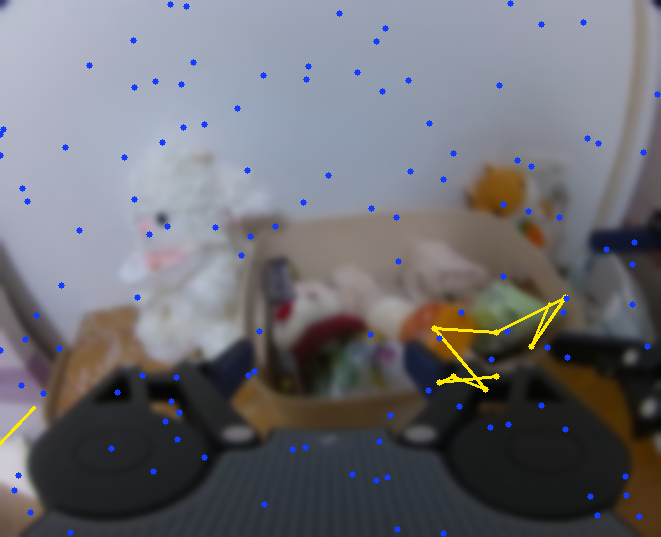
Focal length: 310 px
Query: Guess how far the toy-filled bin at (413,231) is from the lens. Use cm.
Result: roughly 35.3 centimeters
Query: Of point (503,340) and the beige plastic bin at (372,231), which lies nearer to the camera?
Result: point (503,340)
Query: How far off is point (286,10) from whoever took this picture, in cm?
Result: roughly 21.9 centimeters
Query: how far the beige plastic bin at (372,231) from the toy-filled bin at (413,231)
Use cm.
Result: roughly 5.0 centimeters
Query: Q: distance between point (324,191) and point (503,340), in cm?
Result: roughly 25.6 centimeters
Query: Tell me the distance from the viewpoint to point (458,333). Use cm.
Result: roughly 23.3 centimeters
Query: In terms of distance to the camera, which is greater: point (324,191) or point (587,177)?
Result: point (587,177)
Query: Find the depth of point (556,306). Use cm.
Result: roughly 25.3 centimeters
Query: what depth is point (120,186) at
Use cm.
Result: roughly 28.7 centimeters
